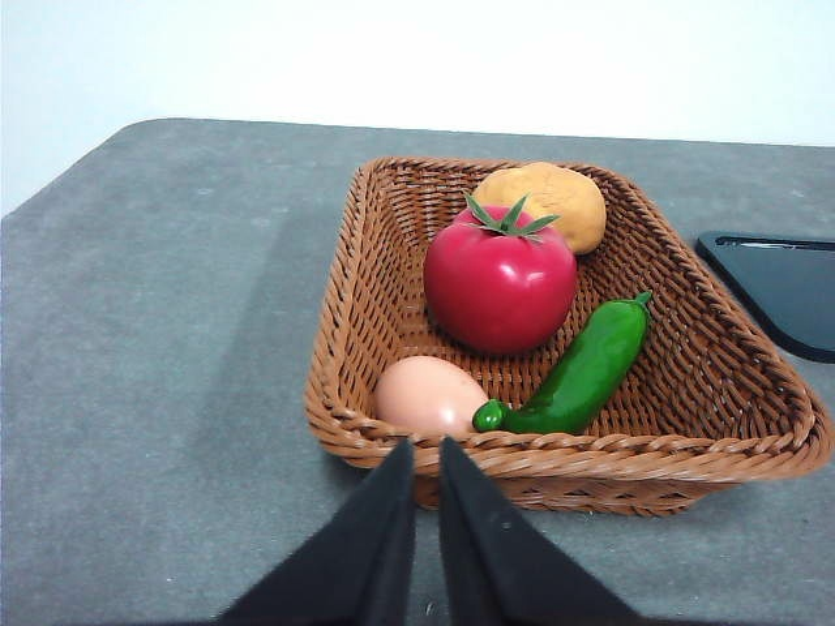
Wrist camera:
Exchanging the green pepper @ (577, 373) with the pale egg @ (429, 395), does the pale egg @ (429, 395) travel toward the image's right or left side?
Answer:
right
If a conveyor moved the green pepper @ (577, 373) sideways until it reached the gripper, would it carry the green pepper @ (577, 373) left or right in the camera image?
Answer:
left
